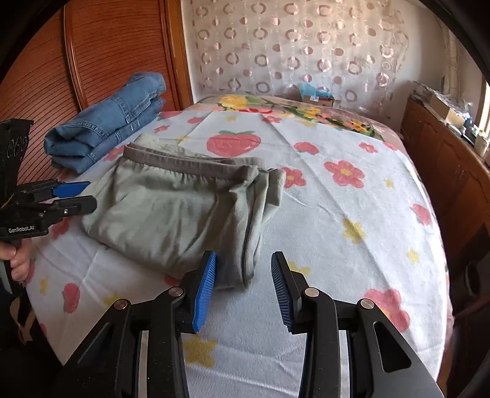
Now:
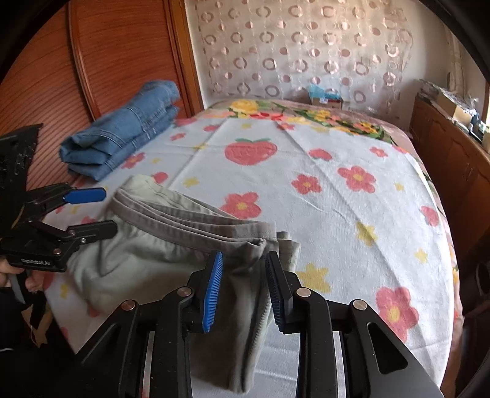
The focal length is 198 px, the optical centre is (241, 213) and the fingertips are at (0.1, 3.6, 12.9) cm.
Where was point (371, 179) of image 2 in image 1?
[360, 174]
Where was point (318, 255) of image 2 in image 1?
[300, 253]
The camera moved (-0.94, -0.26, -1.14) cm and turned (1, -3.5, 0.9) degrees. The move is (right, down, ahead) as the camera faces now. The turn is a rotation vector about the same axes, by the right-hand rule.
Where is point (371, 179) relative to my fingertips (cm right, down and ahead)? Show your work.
In image 1: (360, 174)
Lens distortion: too large to triangulate
Depth ≈ 20.7 cm
Right of the camera ≈ 16.4 cm
Down from the camera ≈ -4.3 cm
Offset = (right, down, depth) − fingertips = (16.4, -4.3, 20.7) − (0.1, 3.6, 12.9) = (16.3, -7.9, 7.8) cm
Is that point where the fingertips would close? no
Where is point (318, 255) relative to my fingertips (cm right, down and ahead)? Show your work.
In image 1: (300, 253)
Lens distortion: small
With the camera's turn undone = (300, 253) rotated by (-1, 3.5, -0.9) degrees = (314, 256)
Disparity in x = 314 − 318 = -4 px, too small to triangulate
Depth ≈ 15.2 cm
Right of the camera ≈ 6.4 cm
Down from the camera ≈ 3.4 cm
Offset = (right, down, depth) − fingertips = (6.4, 3.4, 15.2) − (0.1, 3.6, 12.9) = (6.3, -0.2, 2.3) cm
Is that point where the fingertips would close? no
